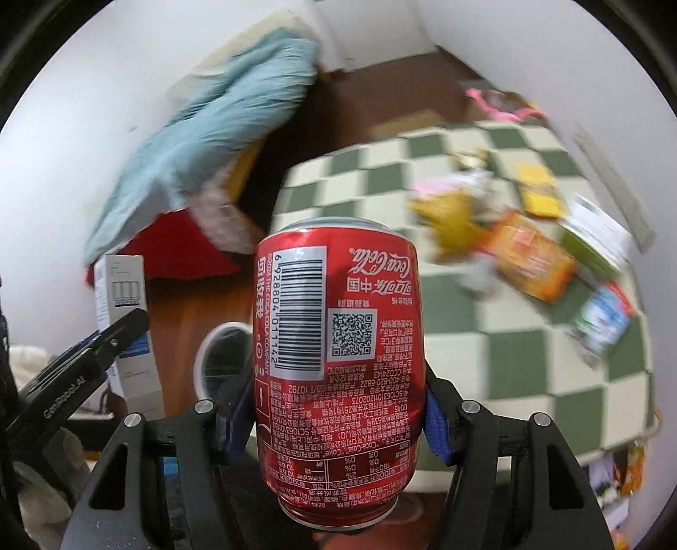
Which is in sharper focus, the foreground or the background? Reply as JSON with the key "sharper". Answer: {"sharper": "foreground"}
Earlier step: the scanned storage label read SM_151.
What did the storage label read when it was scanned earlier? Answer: SM_151
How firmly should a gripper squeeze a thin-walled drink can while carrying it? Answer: Gently, to avoid denting it
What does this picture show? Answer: A two-jawed gripper holds up a red drink can in a room with a bed and a green-and-white checkered table covered in assorted packets.
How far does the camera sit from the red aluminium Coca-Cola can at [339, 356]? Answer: Depth: 2.9 in.
